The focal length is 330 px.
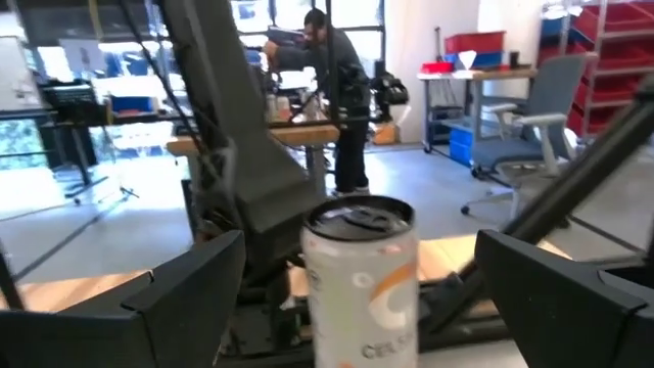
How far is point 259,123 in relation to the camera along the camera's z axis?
0.231 metres

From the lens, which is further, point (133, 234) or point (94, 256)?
point (133, 234)

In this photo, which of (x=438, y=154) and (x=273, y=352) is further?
(x=438, y=154)

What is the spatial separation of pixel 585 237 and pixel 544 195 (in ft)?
6.737

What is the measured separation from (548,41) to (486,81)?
1489 millimetres

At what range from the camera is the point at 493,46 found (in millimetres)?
3325

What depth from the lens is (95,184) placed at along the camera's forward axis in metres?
3.214

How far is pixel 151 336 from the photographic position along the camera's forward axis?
60 mm

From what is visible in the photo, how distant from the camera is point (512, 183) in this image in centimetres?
212.0

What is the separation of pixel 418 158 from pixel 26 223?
3.453 meters

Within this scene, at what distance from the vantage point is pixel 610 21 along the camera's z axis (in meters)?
3.435

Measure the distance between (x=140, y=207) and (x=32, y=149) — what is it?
177.0cm

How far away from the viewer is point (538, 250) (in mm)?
87

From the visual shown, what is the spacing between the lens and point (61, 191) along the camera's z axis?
3.128m

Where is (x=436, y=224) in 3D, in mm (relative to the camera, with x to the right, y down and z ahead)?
(644, 220, 1994)

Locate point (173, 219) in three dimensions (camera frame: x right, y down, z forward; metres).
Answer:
(-1.163, 0.232, 2.447)

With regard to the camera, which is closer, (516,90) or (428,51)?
(516,90)
